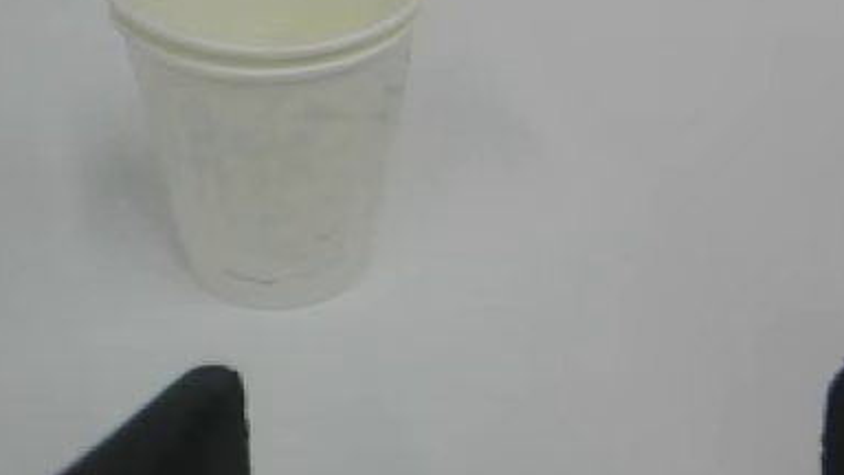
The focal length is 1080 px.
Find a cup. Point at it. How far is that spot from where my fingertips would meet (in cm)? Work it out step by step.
Where the fingertips would meet: at (539, 444), depth ≈ 12.0 cm
Cup: at (267, 100), depth ≈ 23.4 cm
Forward = object depth − fingertip depth = 23.4 − 12.0 = 11.4 cm
Right of the fingertips ≈ -5.7 cm
Down from the fingertips ≈ -4.5 cm
Straight-line distance = √(forward² + right² + down²) = √(11.4² + (-5.7)² + (-4.5)²) = 13.5 cm
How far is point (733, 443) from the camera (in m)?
0.264
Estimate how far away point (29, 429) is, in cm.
24.6
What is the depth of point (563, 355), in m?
0.281
